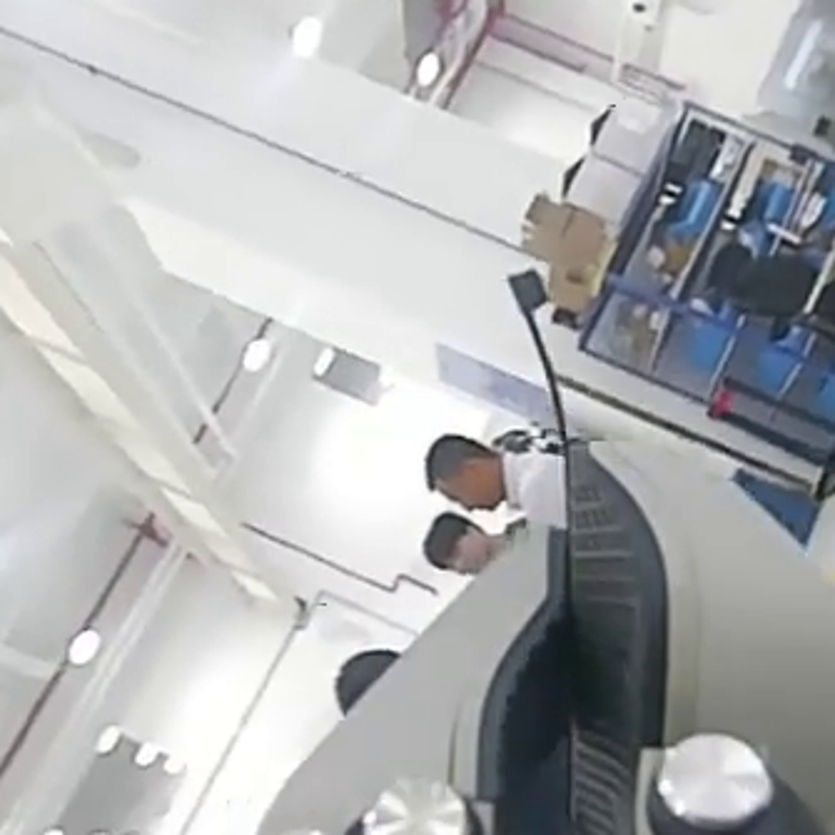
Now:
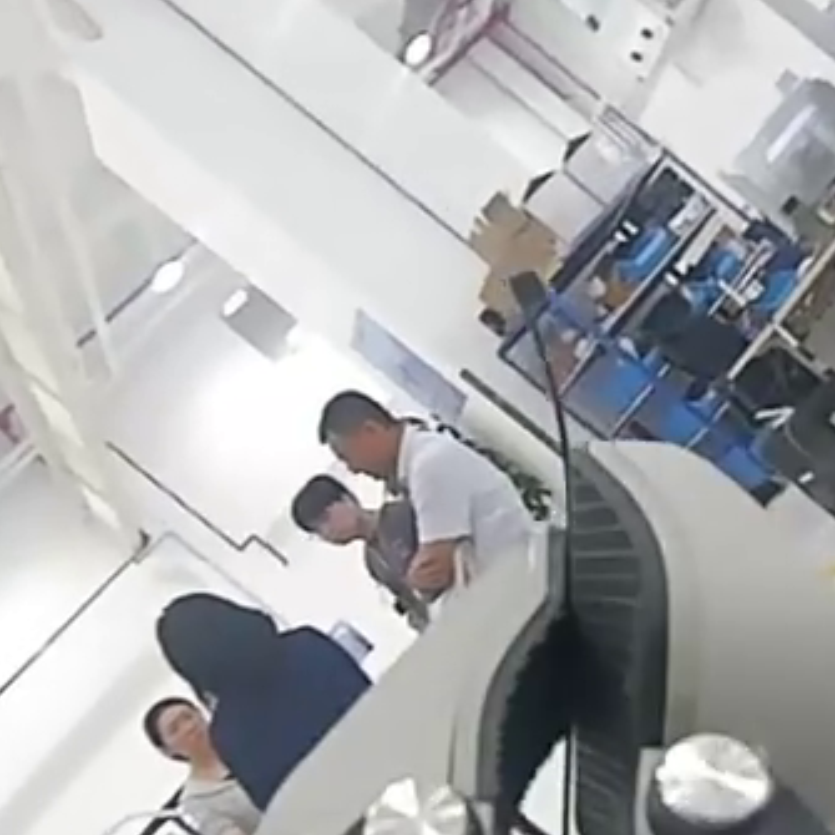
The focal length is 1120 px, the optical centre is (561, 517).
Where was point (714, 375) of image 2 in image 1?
[792, 311]
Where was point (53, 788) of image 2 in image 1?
out of view
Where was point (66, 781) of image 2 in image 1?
out of view
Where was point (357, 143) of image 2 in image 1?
[390, 186]
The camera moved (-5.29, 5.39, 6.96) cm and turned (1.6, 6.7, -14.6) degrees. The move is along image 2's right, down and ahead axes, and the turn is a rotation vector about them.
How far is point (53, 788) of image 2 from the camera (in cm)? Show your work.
In image 1: out of view, so can't triangulate
Depth ≈ 572.0 cm
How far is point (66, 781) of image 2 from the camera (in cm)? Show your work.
In image 1: out of view, so can't triangulate
Depth ≈ 573.5 cm
